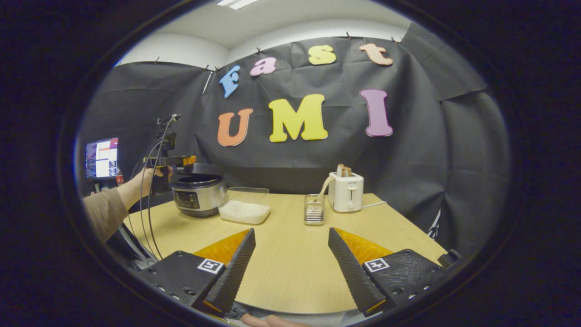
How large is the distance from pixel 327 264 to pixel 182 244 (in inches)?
16.89

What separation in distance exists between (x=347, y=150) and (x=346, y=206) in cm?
34.3

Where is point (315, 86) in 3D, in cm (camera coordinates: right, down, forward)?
(17.2, -63.6, 75.5)

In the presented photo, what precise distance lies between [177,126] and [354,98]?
129.0 centimetres

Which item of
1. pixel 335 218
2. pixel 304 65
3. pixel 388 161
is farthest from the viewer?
pixel 304 65

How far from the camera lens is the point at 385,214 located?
1.682ft

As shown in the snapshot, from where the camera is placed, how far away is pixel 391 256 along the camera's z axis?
67 millimetres

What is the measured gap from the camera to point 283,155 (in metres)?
0.869

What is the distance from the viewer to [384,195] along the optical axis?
0.727m

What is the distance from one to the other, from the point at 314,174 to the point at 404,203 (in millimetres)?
583

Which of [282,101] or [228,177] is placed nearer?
[282,101]

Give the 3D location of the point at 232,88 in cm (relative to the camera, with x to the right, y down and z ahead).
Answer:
(-46.2, -84.5, 98.8)

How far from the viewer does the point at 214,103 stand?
3.439 feet

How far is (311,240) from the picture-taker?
408 mm

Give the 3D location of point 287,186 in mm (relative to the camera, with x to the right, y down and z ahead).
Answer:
(-1, 63, 905)

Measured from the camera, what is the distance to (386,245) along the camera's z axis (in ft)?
1.019

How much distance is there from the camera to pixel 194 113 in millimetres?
1019

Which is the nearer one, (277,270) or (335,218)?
(277,270)

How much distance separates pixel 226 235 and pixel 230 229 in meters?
0.052

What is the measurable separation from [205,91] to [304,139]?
1150 millimetres

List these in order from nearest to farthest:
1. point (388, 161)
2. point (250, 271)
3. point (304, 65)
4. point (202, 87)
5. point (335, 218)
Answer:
point (250, 271) → point (335, 218) → point (388, 161) → point (304, 65) → point (202, 87)

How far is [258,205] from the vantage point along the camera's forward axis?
639mm
